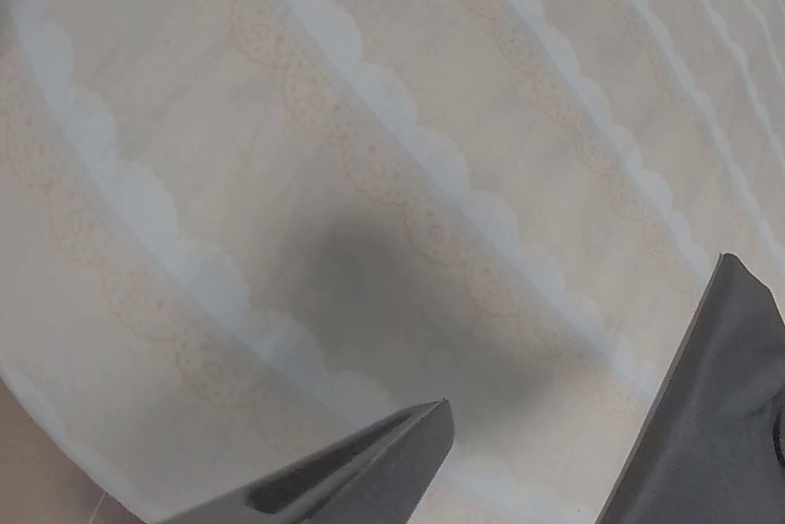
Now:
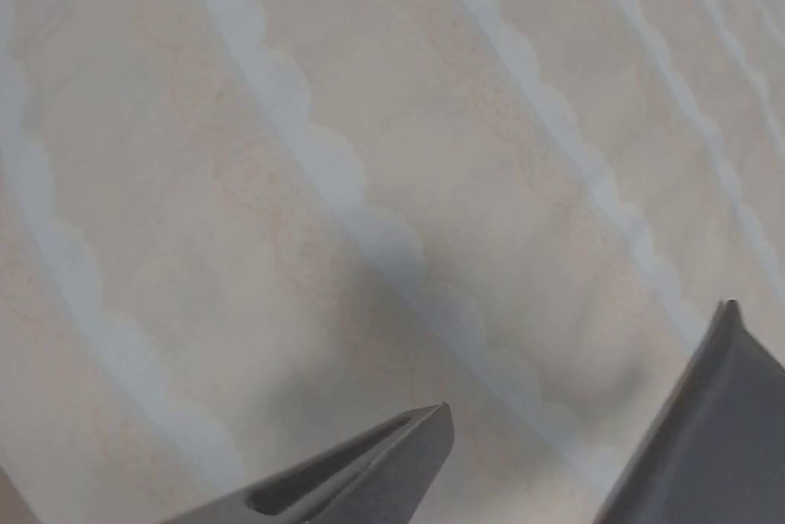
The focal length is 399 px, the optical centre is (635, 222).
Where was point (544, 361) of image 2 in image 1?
[604, 298]
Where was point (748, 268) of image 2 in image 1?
[738, 217]
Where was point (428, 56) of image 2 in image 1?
[498, 61]
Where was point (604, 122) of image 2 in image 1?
[629, 105]
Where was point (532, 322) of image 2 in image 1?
[594, 269]
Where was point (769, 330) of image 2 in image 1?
[758, 267]
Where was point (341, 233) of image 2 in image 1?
[455, 215]
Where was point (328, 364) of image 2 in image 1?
[456, 319]
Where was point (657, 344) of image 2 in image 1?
[678, 279]
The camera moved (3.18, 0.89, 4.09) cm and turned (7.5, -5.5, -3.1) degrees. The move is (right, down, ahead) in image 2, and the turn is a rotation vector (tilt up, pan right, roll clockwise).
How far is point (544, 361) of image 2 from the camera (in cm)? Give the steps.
Same point in image 1: (604, 298)
Lens distortion: small
Corrected for the turn = (604, 298) rotated by (-7.5, 5.5, 3.1) degrees = (636, 353)
Shift in x = 636 - 544 = 92 px
Pixels from centre = 636 - 635 = 1 px
Depth = (focal length * move right - pixels from centre * move ahead) / shift = (399 * 3.18 - 1 * 4.09) / 92 = (1268.82 - 4.09) / 92 = 1264.73 / 92 = 13.7 cm
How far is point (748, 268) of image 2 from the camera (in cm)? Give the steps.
Same point in image 1: (738, 217)
Lens distortion: small
Corrected for the turn = (738, 217) rotated by (-7.5, 5.5, 3.1) degrees = (780, 277)
Shift in x = 780 - 748 = 32 px
Pixels from centre = 780 - 635 = 145 px
Depth = (focal length * move right - pixels from centre * move ahead) / shift = (399 * 3.18 - 145 * 4.09) / 32 = (1268.82 - 593.05) / 32 = 675.77 / 32 = 21.1 cm
